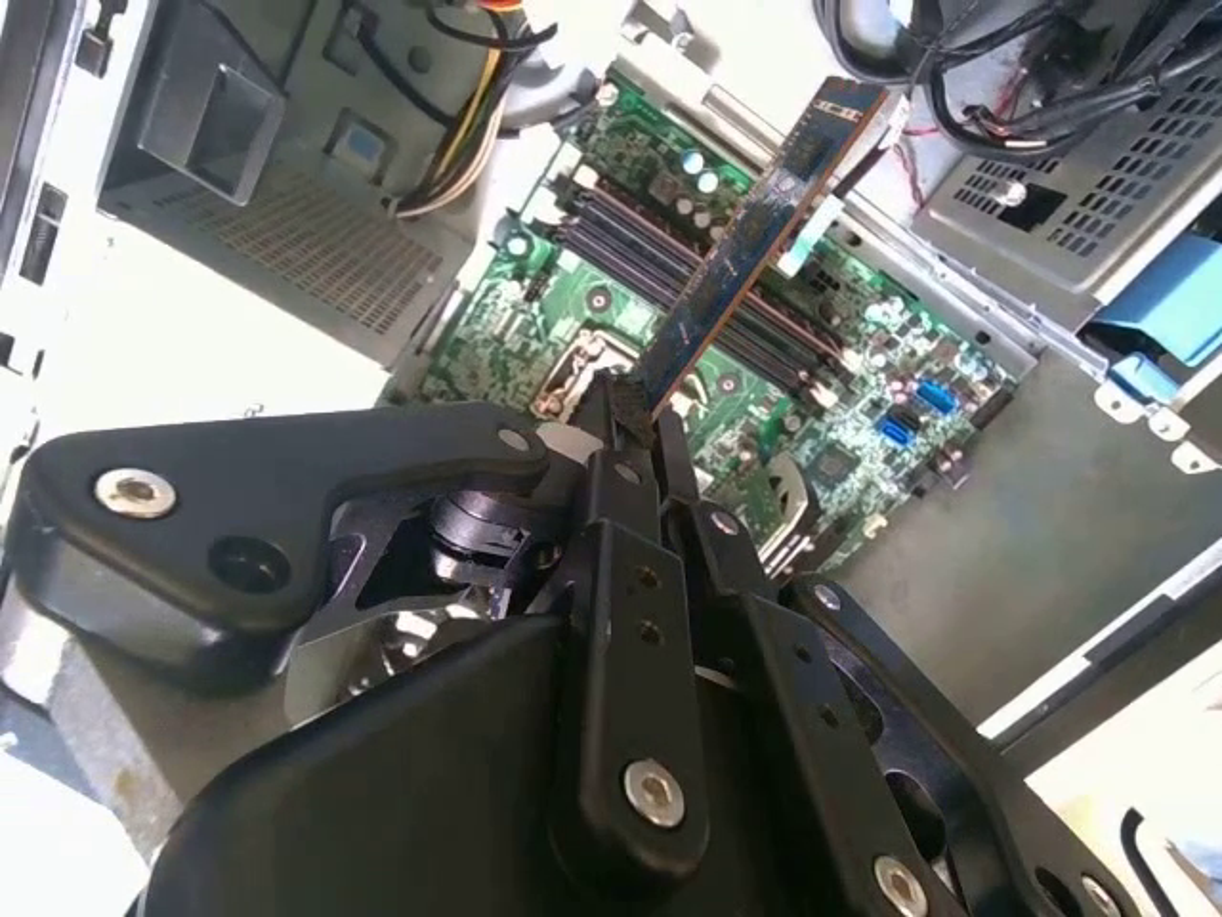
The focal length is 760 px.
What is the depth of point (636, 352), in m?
0.356
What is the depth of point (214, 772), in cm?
6.1
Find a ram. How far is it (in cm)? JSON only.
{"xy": [764, 220], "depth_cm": 14.6}
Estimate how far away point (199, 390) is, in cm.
21.3
